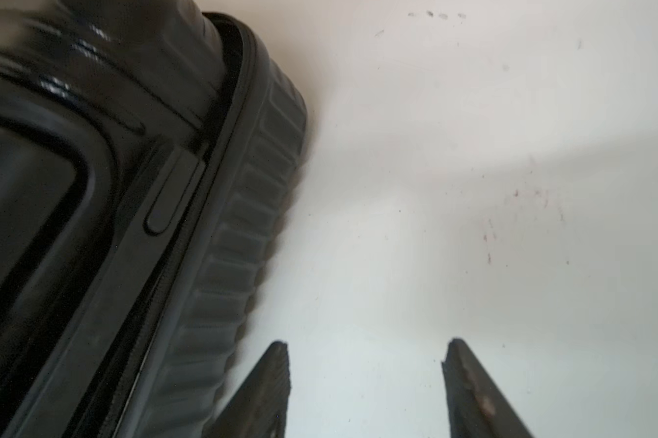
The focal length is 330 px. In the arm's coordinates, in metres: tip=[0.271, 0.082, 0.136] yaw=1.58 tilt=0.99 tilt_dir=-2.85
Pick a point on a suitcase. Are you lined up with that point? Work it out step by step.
Suitcase: at (95, 118)
Going straight down, the gripper lands at: (439, 360)
Gap right in the image ≈ -0.132 m
Gap up in the image ≈ 0.099 m
Image right, in the arm's axes = (cos(yaw), sin(yaw)) = (cos(1.58), sin(1.58)) = (-0.009, 1.000)
Image up, in the arm's axes = (-sin(yaw), cos(yaw)) = (-1.000, -0.009)
Move = gap right * image right + gap up * image up = -0.132 * (-0.009, 1.000) + 0.099 * (-1.000, -0.009) = (-0.098, -0.133) m
Goal = tip + move = (0.271, 0.082) + (-0.098, -0.133) = (0.173, -0.051) m
Length of the move = sqrt((-0.098)^2 + (-0.133)^2) = 0.165 m
Lined up (within 0.02 m)? 0.165 >= 0.02, so no
